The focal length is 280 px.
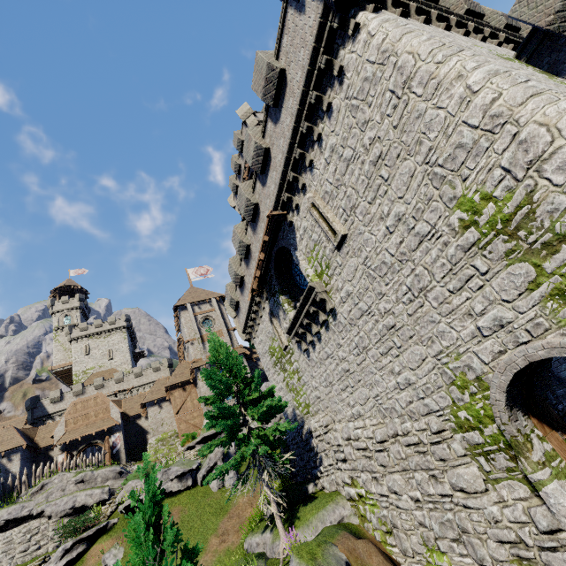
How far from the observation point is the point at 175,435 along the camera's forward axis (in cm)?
3319

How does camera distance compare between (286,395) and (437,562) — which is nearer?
(437,562)

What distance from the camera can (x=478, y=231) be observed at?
614 cm

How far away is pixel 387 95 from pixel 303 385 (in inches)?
524

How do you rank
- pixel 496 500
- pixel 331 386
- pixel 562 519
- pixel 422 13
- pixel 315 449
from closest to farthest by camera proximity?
1. pixel 562 519
2. pixel 496 500
3. pixel 422 13
4. pixel 331 386
5. pixel 315 449

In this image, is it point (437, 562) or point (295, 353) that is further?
point (295, 353)

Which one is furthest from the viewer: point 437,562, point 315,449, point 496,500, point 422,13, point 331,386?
point 315,449

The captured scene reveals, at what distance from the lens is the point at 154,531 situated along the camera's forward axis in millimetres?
5465

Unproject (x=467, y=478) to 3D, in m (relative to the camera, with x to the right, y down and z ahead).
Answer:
(4.73, 5.00, 7.26)

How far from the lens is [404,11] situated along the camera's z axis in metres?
8.09

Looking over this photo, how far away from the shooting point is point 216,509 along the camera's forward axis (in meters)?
18.2

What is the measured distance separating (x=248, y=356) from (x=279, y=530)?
2742 centimetres

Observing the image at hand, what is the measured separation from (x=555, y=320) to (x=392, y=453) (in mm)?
6691

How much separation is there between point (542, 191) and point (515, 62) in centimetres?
487

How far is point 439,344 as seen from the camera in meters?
7.53

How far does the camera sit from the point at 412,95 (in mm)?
6863

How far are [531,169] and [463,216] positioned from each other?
1.41 m

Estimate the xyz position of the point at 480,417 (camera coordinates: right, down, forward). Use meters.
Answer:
(4.82, 3.29, 6.90)

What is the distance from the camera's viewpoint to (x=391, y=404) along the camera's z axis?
31.5 ft

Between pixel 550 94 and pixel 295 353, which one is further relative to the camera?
pixel 295 353

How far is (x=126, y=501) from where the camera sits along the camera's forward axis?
712 inches

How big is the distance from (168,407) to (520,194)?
1546 inches

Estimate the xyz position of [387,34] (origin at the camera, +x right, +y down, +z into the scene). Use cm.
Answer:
(269, -637, 726)
